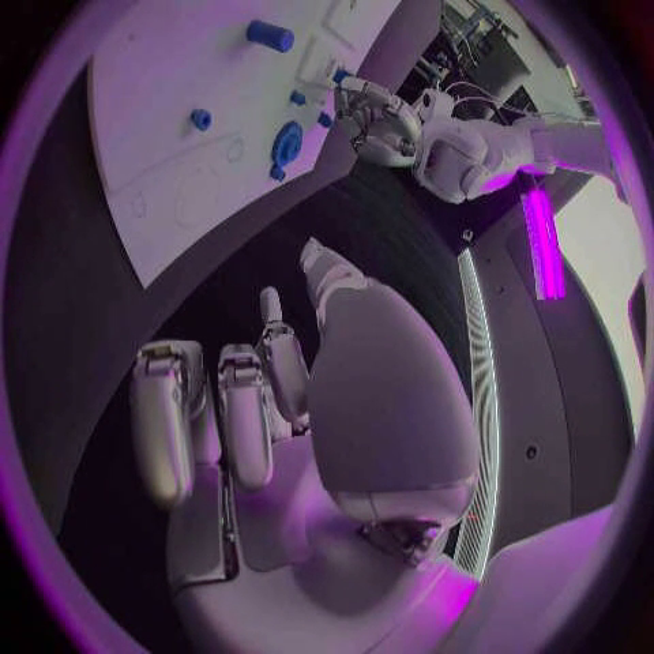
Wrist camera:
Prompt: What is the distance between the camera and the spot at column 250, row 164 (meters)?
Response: The spot at column 250, row 164 sits about 0.20 m away.

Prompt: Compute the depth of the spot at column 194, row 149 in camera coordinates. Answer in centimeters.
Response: The depth is 12 cm.

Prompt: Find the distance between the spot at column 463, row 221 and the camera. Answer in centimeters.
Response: Somewhere near 200 cm.

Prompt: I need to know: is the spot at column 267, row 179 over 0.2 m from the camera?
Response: yes

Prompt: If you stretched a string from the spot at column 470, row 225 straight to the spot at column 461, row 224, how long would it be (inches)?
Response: Roughly 7 in in a straight line.

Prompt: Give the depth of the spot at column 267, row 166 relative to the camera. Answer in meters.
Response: The spot at column 267, row 166 sits about 0.24 m away.

